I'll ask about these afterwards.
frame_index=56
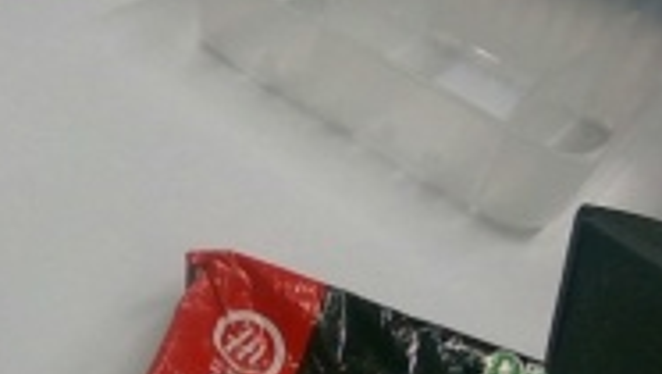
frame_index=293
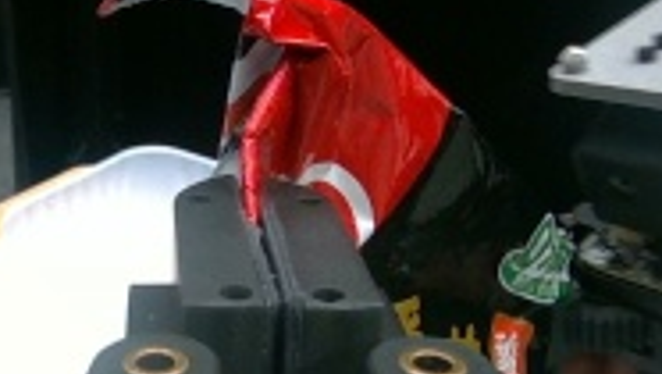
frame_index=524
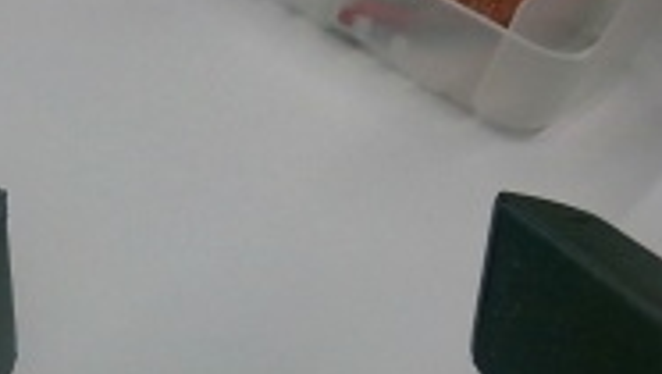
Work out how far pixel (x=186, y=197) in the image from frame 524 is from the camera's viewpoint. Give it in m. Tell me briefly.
About 0.330 meters from the camera.
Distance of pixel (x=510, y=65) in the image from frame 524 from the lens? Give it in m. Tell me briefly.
The camera is 0.387 meters from pixel (x=510, y=65) in the image from frame 524.
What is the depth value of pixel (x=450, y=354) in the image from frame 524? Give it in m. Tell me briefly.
0.297 meters or so.
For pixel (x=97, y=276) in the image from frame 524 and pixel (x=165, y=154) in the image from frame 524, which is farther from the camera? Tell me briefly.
Pixel (x=165, y=154) in the image from frame 524.
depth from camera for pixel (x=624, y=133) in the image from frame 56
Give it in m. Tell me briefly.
That's 0.353 meters.
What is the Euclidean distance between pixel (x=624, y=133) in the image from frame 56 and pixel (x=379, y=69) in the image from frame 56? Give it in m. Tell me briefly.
Roughly 0.106 meters.
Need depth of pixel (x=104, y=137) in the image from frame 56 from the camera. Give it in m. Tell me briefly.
Roughly 0.362 meters from the viewpoint.
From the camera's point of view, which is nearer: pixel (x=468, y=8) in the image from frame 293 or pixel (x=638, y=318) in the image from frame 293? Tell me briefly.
Pixel (x=638, y=318) in the image from frame 293, it seems.
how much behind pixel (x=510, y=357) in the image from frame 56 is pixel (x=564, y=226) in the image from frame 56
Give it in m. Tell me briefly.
Pixel (x=564, y=226) in the image from frame 56 sits 0.116 meters further back.
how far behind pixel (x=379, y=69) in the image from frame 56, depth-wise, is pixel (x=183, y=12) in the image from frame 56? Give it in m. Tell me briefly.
My estimate is 0.099 meters.
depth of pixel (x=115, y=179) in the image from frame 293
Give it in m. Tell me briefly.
About 0.451 meters.
